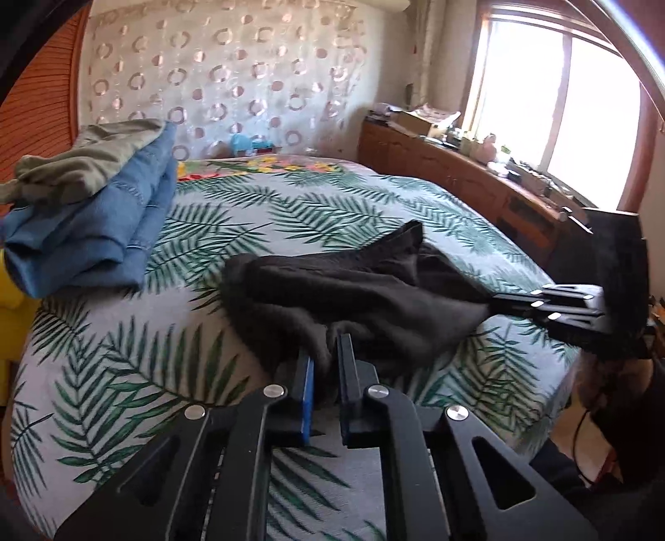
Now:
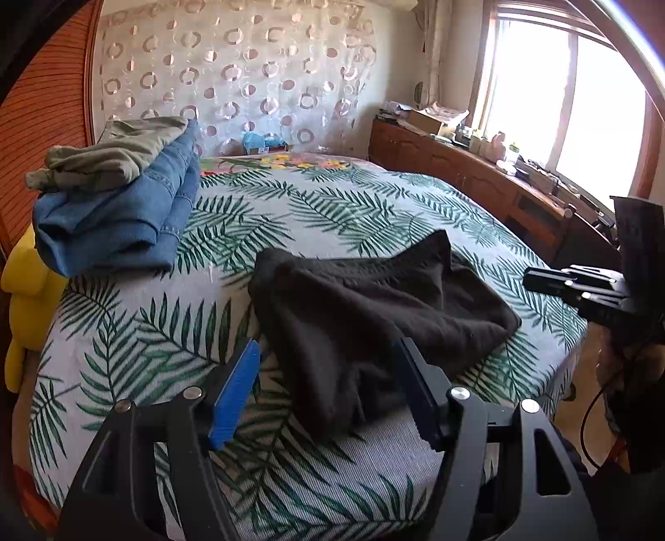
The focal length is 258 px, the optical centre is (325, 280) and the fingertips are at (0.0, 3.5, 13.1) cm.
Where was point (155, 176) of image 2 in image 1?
[123, 186]
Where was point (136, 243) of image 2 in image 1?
[102, 262]
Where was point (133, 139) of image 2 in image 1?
[101, 146]
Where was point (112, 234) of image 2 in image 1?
[77, 252]
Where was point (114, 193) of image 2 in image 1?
[79, 206]
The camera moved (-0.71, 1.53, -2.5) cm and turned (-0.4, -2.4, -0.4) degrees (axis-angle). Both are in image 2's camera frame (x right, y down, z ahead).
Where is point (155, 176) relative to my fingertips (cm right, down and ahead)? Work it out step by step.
In image 1: (123, 186)
Lens distortion: too large to triangulate
Depth ≈ 20.2 cm
Right of the camera ≈ -17.1 cm
Down from the camera ≈ -10.4 cm
Offset = (right, down, depth) − fingertips = (-17.1, -10.4, 20.2) − (0.0, 3.5, 13.1) = (-17.1, -13.9, 7.1) cm
Between the fingers? no
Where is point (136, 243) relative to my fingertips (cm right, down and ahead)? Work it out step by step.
In image 1: (102, 262)
Lens distortion: too large to triangulate
Depth ≈ 18.7 cm
Right of the camera ≈ -17.2 cm
Down from the camera ≈ -3.3 cm
Offset = (right, down, depth) − fingertips = (-17.2, -3.3, 18.7) − (0.0, 3.5, 13.1) = (-17.2, -6.8, 5.6) cm
Between the fingers? no
